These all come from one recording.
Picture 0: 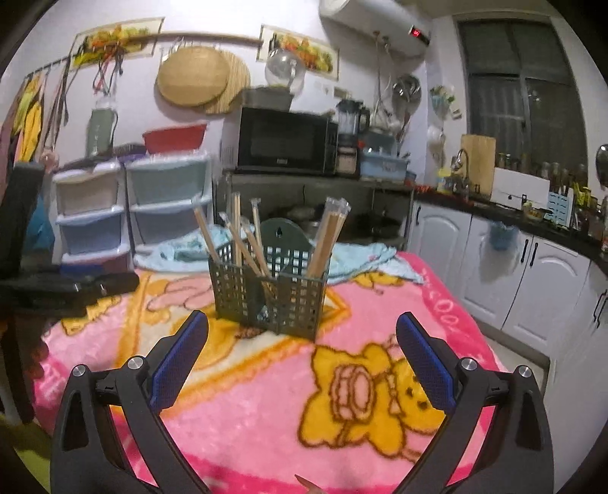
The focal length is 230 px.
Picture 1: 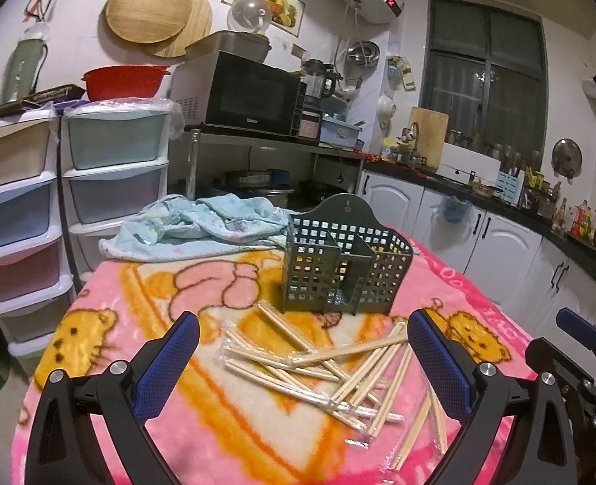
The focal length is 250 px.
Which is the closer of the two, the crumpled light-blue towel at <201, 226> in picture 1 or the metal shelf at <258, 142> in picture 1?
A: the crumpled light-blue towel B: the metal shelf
A
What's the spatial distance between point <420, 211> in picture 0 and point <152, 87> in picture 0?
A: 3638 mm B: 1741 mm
B
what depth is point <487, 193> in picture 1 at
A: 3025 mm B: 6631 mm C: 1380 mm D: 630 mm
C
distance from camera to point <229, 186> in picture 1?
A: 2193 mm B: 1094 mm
B
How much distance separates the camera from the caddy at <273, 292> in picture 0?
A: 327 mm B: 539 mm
A
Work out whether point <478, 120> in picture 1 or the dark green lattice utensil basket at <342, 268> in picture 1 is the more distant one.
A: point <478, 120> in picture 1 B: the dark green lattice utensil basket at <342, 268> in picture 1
A
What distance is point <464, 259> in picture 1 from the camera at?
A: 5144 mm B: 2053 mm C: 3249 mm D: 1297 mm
D
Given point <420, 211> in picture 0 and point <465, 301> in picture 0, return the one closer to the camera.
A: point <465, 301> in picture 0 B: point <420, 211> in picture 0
A
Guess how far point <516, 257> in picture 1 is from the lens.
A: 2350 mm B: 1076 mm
B
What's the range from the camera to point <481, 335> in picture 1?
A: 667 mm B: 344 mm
B
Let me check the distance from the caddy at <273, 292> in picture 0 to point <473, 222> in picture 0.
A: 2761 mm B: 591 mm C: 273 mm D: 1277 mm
D
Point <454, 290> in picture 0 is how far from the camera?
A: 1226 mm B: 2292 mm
A
